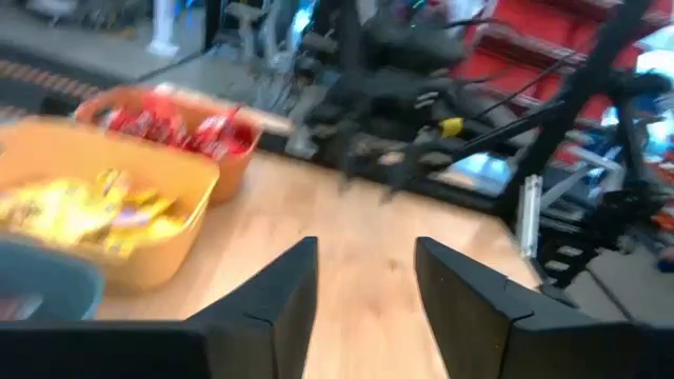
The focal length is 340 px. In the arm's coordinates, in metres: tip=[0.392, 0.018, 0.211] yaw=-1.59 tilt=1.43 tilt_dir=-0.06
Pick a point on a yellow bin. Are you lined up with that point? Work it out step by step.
Yellow bin: pixel (47, 151)
Where the gripper would land if lowered vertically: below the image
Offset right in the image ≈ -0.290 m
Offset up in the image ≈ 0.249 m
Image right, in the arm's axes = (cos(yaw), sin(yaw)) = (cos(-1.59), sin(-1.59)) = (-0.019, -1.000)
Image up, in the arm's axes = (-sin(yaw), cos(yaw)) = (1.000, -0.019)
Move = offset right × image right + offset up × image up = -0.290 × (-0.019, -1.000) + 0.249 × (1.000, -0.019) = (0.255, 0.285) m
New position = tip + move = (0.392, 0.018) + (0.255, 0.285) = (0.647, 0.303) m
Length of the move = √(0.255² + 0.285²) = 0.382 m
Lined up (within 0.02 m)? 0.382 ≥ 0.02, so no
